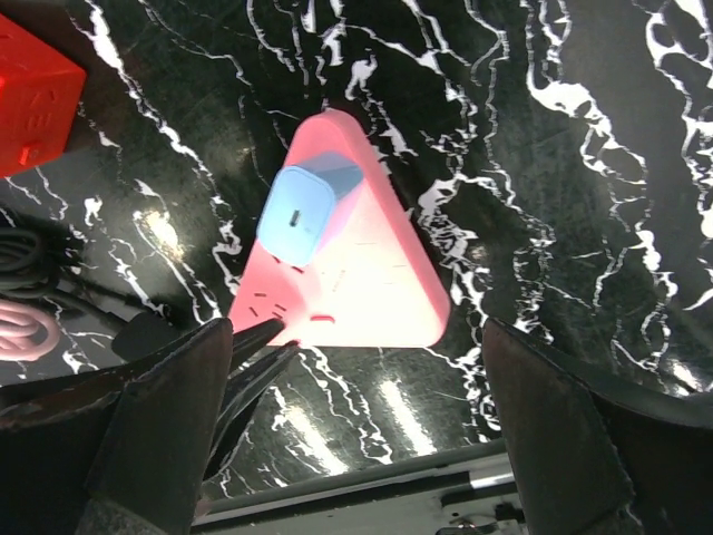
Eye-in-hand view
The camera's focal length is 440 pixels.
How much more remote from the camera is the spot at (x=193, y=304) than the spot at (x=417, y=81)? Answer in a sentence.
The spot at (x=193, y=304) is more remote from the camera than the spot at (x=417, y=81) by 0.085 m.
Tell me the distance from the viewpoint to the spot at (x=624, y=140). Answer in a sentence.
In this image, the depth of the spot at (x=624, y=140) is roughly 0.227 m.
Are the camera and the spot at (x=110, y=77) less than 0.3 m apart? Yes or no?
yes
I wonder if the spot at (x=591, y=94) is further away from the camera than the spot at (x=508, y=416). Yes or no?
yes
